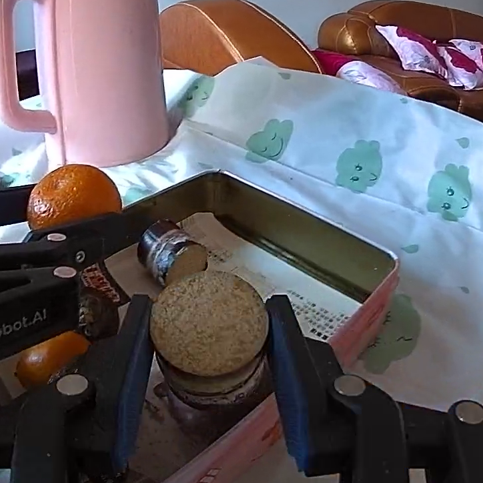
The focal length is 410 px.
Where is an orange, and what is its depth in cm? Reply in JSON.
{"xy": [77, 191], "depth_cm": 17.7}
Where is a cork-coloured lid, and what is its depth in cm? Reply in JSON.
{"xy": [207, 321], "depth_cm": 10.7}
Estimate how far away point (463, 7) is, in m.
2.711
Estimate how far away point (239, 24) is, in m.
1.278
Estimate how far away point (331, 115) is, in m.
0.398
